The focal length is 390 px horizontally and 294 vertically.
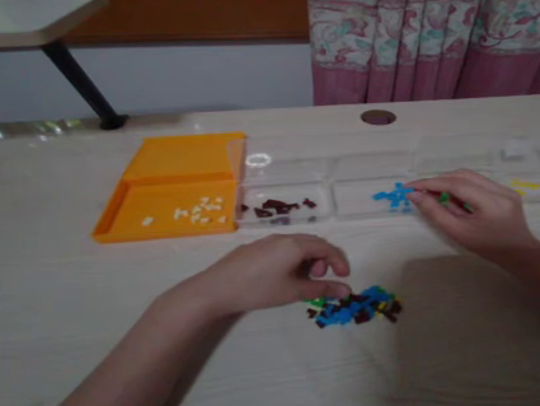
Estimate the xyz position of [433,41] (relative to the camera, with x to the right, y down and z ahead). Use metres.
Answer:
(0.282, -0.372, 0.596)

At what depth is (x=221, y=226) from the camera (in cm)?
41.8

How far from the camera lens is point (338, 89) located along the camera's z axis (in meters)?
0.725

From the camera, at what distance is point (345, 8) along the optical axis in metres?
0.590

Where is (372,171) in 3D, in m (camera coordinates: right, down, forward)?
(0.119, -0.047, 0.441)

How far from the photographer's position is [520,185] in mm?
399

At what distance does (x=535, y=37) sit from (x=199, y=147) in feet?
2.167

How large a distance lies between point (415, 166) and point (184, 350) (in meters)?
0.316

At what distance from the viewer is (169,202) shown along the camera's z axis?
45.6 centimetres

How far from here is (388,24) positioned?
0.556 m

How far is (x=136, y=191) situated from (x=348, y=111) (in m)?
0.319

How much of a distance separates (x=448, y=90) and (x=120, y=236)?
2.146 feet

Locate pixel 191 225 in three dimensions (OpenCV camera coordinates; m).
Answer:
(-0.074, 0.026, 0.424)

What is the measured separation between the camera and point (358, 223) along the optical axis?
1.297ft

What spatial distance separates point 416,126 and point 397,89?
229 millimetres

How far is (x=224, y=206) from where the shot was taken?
436mm

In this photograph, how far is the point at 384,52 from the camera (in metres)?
0.604
